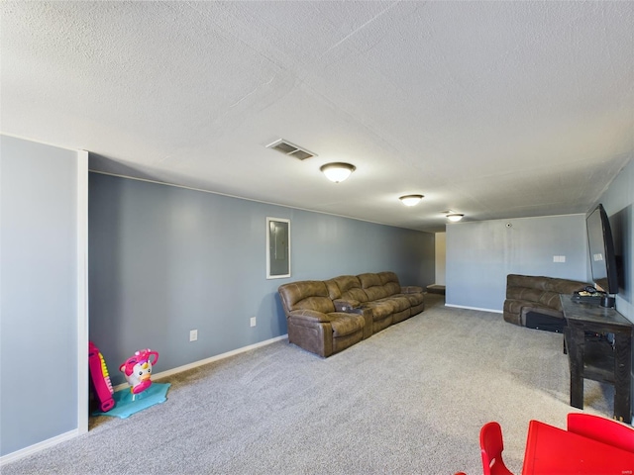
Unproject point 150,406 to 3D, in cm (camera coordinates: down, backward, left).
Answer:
(160, -257, 158)

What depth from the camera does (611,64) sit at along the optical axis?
1.20 m

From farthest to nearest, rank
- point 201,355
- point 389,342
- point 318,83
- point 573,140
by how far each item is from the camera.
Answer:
point 389,342, point 201,355, point 573,140, point 318,83

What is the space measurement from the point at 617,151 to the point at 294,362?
3.86 metres

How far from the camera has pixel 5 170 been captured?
1930mm

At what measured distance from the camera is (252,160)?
8.10ft

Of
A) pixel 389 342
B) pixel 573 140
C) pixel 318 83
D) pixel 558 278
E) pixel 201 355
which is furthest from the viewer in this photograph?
pixel 558 278

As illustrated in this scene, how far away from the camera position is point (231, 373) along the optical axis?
3.25 meters

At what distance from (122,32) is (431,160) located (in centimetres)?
232

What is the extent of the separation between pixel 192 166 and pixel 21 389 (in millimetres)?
2133

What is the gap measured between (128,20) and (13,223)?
1904mm

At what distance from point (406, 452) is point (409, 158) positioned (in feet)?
7.61

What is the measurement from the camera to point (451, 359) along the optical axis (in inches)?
143

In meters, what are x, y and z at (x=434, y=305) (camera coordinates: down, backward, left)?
(1.85, -7.39, -3.19)

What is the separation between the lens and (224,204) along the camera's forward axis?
3867 mm

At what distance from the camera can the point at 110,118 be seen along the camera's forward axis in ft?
5.54

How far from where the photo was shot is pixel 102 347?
2793 millimetres

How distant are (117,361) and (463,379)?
3785 mm

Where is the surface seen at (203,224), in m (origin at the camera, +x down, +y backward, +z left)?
(-0.18, -3.64, 1.52)

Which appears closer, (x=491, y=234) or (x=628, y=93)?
(x=628, y=93)

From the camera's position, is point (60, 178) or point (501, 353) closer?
point (60, 178)

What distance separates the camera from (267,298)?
4387 mm

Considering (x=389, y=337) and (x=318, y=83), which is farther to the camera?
(x=389, y=337)
